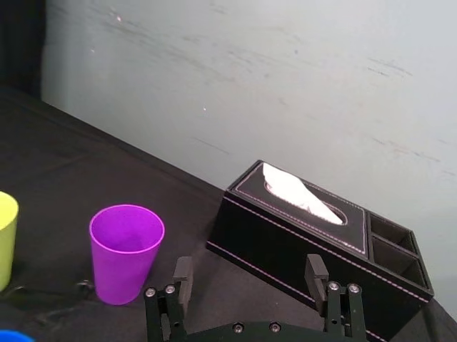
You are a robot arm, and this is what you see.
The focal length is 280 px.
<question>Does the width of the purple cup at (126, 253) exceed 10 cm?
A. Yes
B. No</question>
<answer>B</answer>
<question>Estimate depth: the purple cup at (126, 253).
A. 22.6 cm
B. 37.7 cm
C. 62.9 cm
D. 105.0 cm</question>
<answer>A</answer>
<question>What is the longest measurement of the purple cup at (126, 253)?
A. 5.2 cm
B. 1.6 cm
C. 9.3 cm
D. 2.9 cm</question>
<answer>C</answer>
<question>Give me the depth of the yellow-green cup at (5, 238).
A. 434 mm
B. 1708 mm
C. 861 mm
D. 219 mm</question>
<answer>D</answer>
